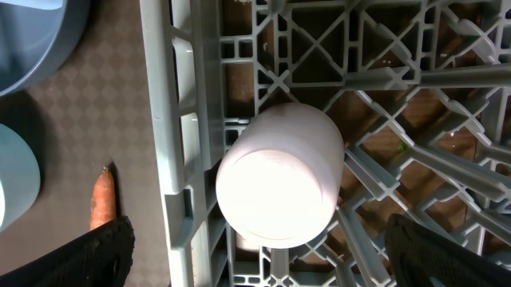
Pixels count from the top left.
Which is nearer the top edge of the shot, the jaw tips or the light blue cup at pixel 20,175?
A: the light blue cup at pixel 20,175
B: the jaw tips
A
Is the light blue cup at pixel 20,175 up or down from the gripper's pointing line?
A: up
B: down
B
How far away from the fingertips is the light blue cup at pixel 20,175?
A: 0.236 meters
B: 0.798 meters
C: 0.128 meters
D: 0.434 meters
A
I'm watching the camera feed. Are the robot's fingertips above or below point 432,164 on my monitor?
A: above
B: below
B
